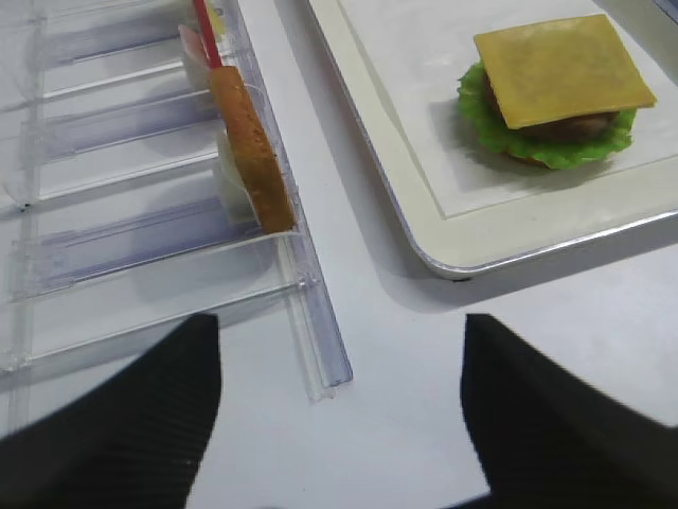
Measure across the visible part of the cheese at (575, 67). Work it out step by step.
True size ≈ 9.0 cm
Edge pixels: (491, 82), (630, 58)
Apparent size = sqrt((630 - 491)^2 + (82 - 58)^2) = 141 px
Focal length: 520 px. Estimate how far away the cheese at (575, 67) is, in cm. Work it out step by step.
Depth = focal length * true size / apparent size = 520 * 9.0 / 141 = 33.2 cm
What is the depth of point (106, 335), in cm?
30.1
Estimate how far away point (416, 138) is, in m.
0.368
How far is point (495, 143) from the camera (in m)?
0.337
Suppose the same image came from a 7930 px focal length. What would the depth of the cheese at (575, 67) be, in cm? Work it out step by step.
Depth = focal length * true size / apparent size = 7930 * 9.0 / 141 = 506.2 cm
